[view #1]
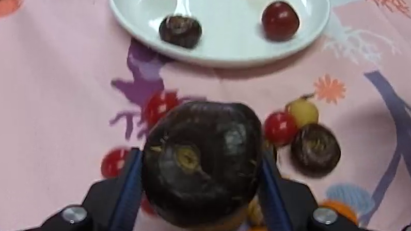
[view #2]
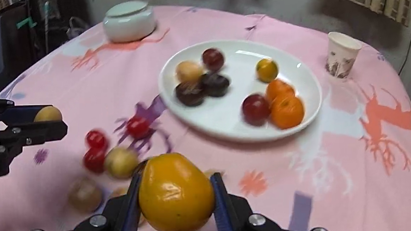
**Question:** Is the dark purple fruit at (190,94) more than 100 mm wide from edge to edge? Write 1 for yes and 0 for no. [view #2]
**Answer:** 0

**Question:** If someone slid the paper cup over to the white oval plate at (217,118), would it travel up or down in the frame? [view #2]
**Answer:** Down.

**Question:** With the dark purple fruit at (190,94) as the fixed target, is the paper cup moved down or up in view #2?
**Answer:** Down.

